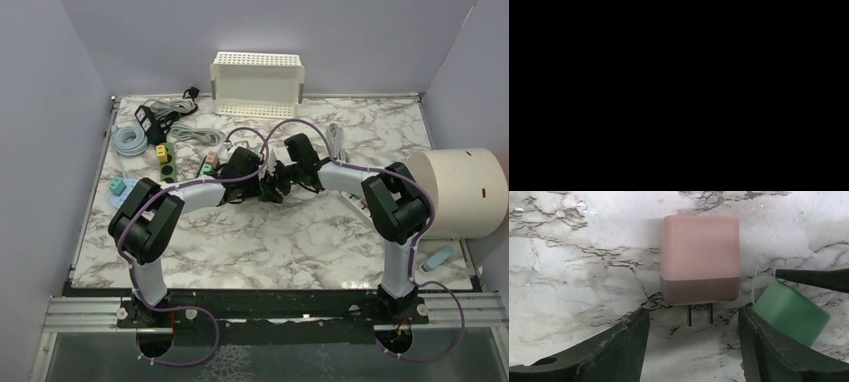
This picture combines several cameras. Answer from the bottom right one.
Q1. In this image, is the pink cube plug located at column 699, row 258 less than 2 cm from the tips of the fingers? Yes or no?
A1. no

